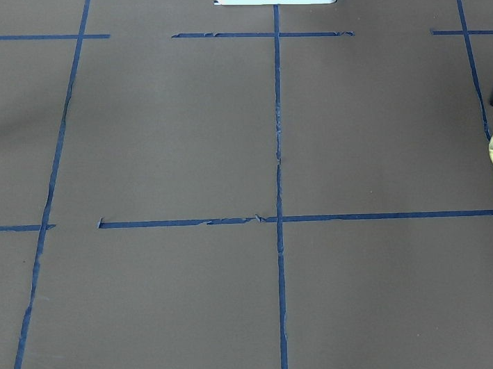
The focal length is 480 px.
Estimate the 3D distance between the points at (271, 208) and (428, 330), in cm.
32.9
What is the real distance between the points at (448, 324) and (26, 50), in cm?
94.4
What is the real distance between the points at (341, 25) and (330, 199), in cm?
39.3
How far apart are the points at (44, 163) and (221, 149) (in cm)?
31.3
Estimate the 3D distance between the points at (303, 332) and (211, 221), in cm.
24.1
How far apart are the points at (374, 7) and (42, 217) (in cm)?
76.4
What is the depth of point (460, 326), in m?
0.777
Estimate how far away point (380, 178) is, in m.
0.877
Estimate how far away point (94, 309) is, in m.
0.761
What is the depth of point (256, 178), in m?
0.866
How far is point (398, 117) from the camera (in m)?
0.931
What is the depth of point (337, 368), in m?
0.742
